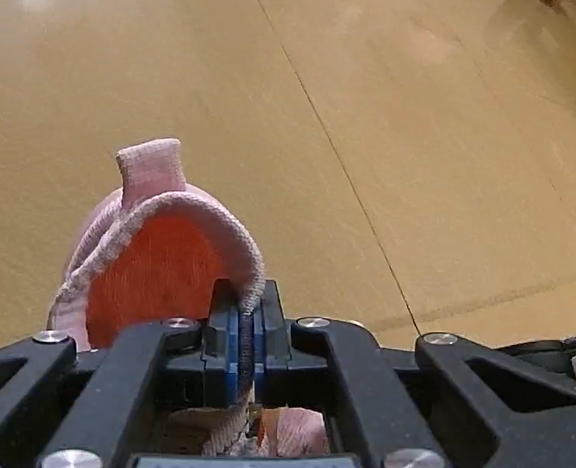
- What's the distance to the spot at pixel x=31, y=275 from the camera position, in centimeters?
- Estimated at 31.1 centimeters.
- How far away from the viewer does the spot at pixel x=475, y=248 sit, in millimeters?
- I'd estimate 607 millimeters.
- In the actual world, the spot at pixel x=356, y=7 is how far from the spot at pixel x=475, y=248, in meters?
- Estimated: 0.415 meters.
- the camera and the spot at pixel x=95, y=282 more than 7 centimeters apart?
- Yes.
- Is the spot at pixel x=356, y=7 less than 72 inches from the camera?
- Yes.
